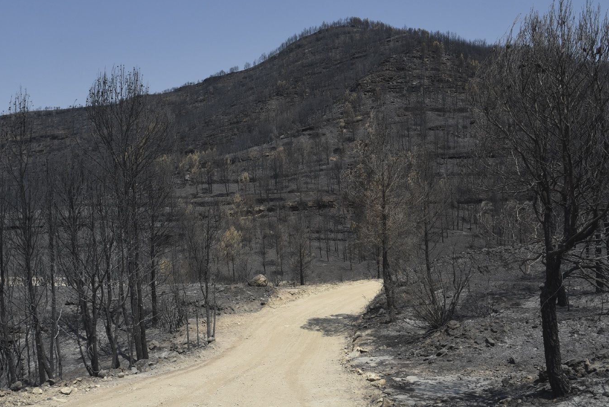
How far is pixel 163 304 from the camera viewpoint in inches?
809

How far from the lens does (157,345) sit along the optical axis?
56.7 ft

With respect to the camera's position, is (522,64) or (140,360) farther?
(140,360)

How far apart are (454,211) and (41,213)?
70.9m

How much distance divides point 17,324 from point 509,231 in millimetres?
19592

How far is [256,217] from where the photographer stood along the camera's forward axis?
258ft

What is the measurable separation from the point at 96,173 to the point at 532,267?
766 inches

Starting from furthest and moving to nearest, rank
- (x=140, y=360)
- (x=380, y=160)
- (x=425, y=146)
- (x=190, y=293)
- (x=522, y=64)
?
(x=425, y=146), (x=190, y=293), (x=380, y=160), (x=140, y=360), (x=522, y=64)

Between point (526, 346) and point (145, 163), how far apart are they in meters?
12.8

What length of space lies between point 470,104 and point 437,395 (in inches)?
231

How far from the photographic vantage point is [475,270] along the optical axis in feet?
73.3

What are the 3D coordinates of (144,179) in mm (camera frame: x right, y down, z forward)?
(-5828, -853, 15796)

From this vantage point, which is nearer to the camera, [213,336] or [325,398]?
[325,398]

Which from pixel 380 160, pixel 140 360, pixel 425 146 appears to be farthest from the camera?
pixel 425 146

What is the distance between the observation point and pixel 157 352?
635 inches

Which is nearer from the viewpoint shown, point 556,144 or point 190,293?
point 556,144

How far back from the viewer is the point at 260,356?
45.6 ft

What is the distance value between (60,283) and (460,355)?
24389 millimetres

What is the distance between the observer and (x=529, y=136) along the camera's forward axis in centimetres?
726

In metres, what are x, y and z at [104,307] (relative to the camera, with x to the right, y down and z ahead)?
(-7.07, 3.67, 15.12)

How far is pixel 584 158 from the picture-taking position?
696 cm

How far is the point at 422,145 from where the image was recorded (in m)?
77.5

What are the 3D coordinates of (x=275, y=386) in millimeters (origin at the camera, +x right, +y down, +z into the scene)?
(-717, 4514, 10615)
